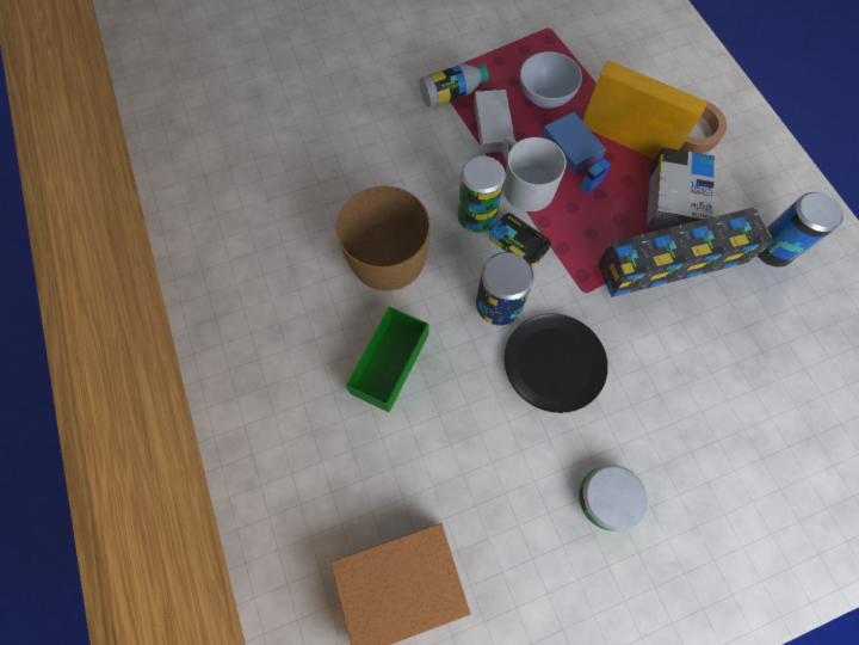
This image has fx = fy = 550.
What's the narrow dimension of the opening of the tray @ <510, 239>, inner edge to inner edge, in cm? roughly 4.3 cm
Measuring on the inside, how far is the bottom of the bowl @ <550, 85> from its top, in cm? roughly 5.2 cm
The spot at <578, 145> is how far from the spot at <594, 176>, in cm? roughly 8.5 cm
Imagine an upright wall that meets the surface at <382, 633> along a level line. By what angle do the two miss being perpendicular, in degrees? roughly 0°
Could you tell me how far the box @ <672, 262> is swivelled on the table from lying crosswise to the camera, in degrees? roughly 15°
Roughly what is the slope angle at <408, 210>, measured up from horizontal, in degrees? roughly 86°
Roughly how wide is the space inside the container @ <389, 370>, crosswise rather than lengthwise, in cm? roughly 6.1 cm
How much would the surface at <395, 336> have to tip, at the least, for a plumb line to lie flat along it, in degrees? roughly 90°
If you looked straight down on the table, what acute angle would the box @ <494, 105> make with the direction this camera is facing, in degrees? roughly 5°
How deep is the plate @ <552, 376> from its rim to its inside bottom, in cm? roughly 0.8 cm
